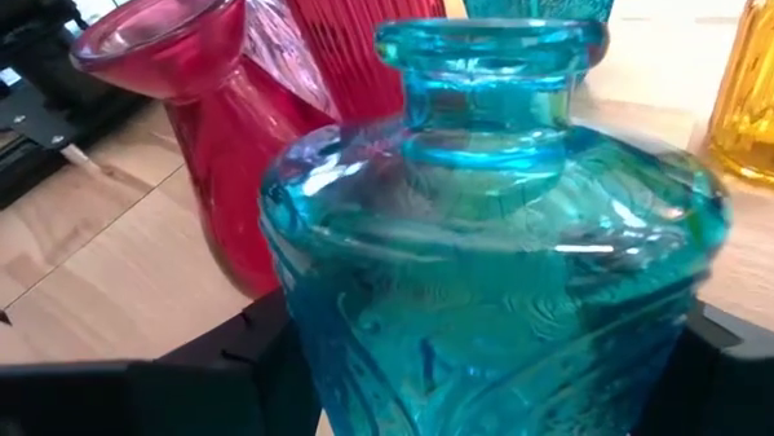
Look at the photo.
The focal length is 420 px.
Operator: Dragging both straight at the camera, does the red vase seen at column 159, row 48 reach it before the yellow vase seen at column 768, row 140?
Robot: yes
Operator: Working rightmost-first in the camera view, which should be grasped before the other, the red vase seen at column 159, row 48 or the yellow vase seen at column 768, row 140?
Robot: the yellow vase
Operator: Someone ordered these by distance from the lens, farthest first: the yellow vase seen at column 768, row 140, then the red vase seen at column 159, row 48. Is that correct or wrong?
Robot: correct
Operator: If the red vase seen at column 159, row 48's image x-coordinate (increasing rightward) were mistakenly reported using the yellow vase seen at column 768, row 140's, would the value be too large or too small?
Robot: too large
